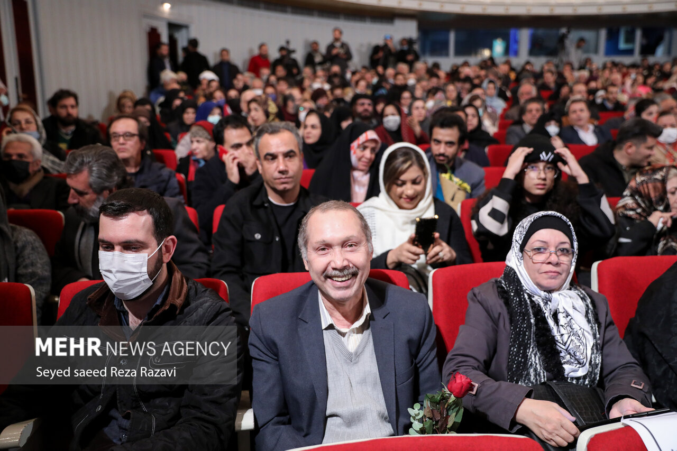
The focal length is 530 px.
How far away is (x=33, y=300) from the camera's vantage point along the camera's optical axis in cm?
188

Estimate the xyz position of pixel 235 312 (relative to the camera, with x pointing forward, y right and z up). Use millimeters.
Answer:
(2225, -431, -361)

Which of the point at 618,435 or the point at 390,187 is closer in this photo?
the point at 618,435

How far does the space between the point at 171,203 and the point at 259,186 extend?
433 millimetres

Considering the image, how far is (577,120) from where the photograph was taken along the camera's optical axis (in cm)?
568

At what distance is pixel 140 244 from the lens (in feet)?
5.38

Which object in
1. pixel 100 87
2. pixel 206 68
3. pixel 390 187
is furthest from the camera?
pixel 206 68

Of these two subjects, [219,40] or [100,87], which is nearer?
[100,87]

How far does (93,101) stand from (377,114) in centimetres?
511

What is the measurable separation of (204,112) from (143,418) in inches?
236

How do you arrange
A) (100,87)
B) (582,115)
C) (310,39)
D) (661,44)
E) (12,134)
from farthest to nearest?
1. (661,44)
2. (310,39)
3. (100,87)
4. (582,115)
5. (12,134)

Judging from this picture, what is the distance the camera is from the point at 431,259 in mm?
2303

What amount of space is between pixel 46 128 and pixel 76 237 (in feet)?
12.0

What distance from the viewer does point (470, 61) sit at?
19.4 m

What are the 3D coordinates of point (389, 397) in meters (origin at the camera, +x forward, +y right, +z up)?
(1.60, 0.15, -0.51)

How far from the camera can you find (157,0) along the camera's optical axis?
1079 centimetres

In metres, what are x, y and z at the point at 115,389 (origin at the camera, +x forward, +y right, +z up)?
(1.62, -0.68, -0.50)

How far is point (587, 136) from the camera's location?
5734mm

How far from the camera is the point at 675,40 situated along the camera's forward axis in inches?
728

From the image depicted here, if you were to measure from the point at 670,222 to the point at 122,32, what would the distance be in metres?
9.45

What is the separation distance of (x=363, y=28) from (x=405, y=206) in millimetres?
15921

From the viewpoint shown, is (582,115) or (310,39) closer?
(582,115)

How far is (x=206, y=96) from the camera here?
8156 mm
